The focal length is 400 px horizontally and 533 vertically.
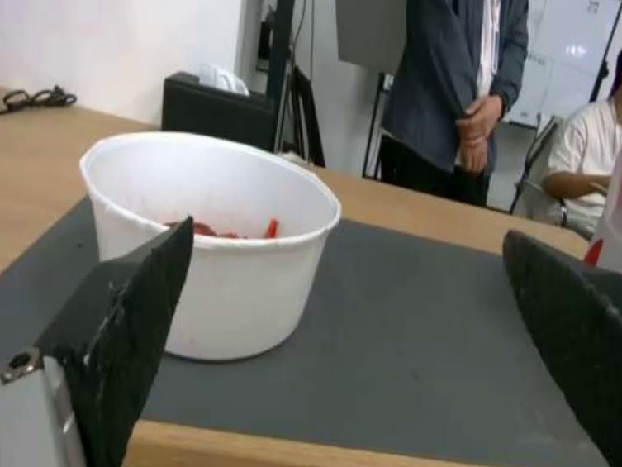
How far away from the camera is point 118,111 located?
84.3 centimetres

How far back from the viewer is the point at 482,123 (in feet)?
3.855

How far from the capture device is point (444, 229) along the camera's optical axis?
75.2cm

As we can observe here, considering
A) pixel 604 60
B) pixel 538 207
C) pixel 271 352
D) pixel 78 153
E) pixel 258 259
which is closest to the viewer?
pixel 258 259

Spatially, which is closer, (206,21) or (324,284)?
(324,284)

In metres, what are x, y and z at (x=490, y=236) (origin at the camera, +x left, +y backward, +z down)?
(-0.351, -0.781, 0.005)

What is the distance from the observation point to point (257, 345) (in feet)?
1.102

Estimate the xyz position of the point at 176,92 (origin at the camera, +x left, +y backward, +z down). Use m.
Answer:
(0.240, -0.725, -0.188)

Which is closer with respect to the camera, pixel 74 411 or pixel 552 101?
pixel 74 411

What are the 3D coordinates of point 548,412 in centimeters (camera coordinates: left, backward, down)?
(-22.7, -37.6, 12.8)

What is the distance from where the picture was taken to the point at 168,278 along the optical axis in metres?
0.108

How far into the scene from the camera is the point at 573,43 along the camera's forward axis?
9.405 feet

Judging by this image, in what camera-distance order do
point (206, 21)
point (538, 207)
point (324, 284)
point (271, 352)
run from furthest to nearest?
point (538, 207) > point (206, 21) > point (324, 284) > point (271, 352)

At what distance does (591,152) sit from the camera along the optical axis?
6.449 ft

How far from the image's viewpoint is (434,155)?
122.4cm

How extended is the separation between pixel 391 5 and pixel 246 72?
3.516 ft

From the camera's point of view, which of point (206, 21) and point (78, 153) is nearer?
point (78, 153)

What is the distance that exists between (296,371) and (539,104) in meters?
3.240

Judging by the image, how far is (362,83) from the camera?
299.0cm

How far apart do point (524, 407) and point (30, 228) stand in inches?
20.41

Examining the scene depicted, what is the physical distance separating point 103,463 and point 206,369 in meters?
0.246

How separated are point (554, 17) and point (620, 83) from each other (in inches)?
40.65

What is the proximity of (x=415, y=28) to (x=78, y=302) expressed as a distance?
49.74 inches
